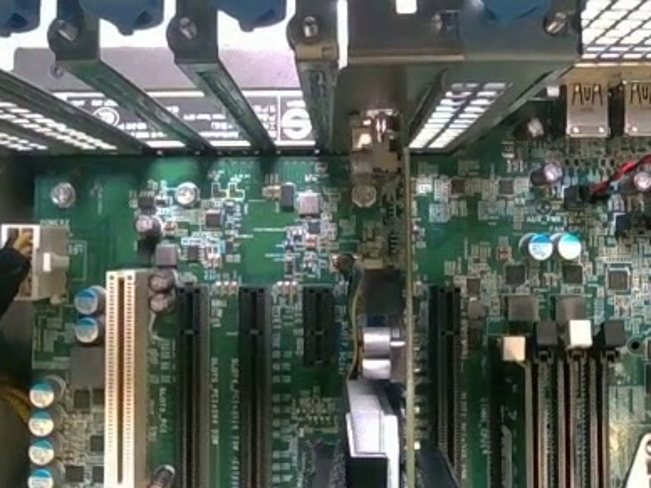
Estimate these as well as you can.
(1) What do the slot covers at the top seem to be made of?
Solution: Metal
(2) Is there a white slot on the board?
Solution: Yes, there is a long white slot on the left side of the board.
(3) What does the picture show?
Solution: It shows the inside of a computer, with a circuit board full of slots and small components next to the metal rear of the case.
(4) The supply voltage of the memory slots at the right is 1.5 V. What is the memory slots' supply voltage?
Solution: 1.5 V
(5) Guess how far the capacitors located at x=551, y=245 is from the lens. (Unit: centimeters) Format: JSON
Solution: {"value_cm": 21.0}
